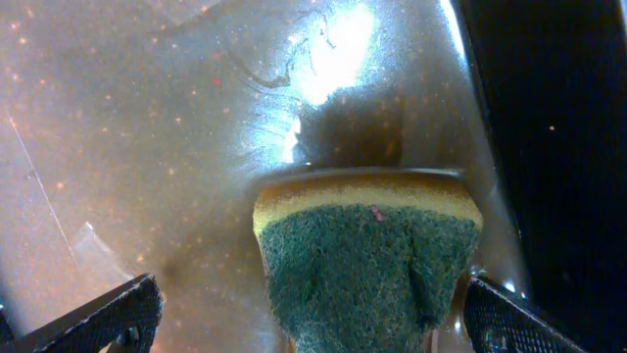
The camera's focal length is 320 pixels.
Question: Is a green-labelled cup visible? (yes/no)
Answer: no

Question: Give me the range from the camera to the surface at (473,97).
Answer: 8.8 cm

